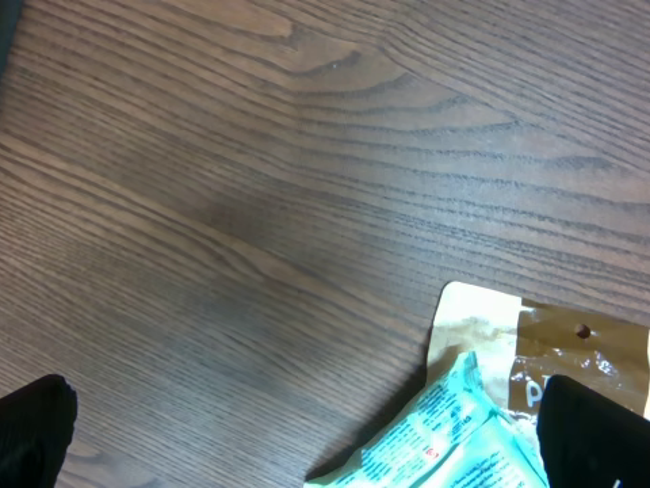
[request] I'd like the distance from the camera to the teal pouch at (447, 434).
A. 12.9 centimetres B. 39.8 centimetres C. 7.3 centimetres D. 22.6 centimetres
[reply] D
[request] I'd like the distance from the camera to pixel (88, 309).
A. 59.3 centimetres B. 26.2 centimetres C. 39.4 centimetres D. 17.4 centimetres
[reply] B
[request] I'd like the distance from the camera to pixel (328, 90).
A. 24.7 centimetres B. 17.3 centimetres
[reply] A
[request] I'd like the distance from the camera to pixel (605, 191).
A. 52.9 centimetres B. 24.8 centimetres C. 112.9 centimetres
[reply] B
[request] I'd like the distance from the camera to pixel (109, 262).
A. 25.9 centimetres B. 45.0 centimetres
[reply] A
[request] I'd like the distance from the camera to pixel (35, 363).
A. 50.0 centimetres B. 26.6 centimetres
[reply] B
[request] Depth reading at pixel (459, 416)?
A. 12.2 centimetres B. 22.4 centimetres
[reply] B
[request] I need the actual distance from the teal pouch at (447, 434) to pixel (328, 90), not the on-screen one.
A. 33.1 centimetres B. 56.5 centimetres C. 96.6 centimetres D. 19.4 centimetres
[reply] D
